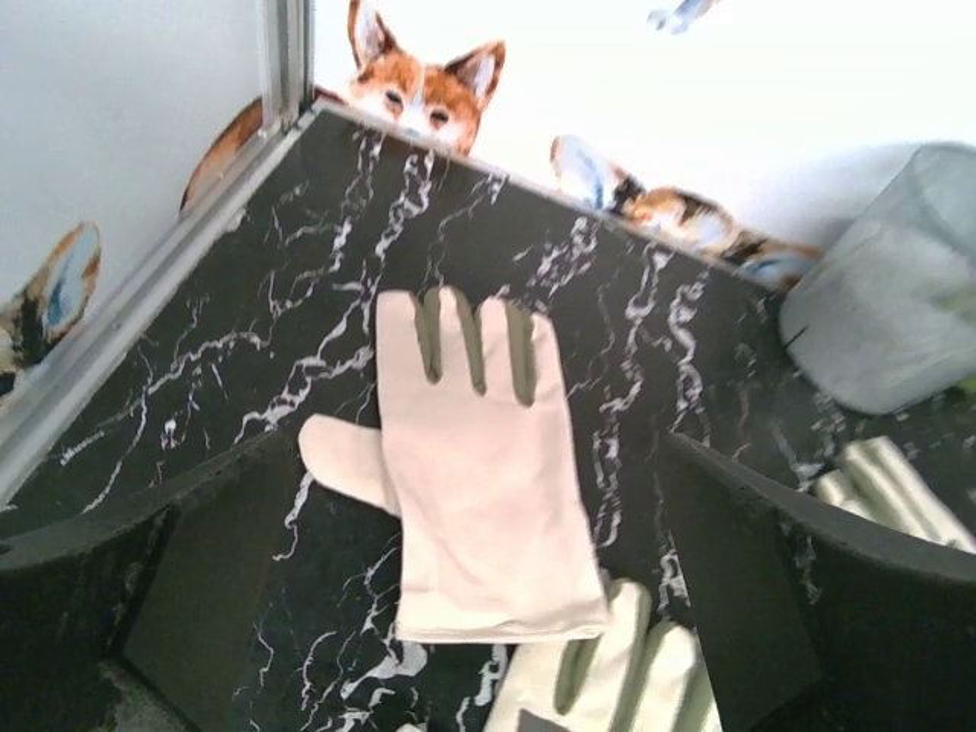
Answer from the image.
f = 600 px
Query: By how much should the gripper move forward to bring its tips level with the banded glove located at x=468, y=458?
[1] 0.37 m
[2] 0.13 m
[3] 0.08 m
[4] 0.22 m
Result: [2]
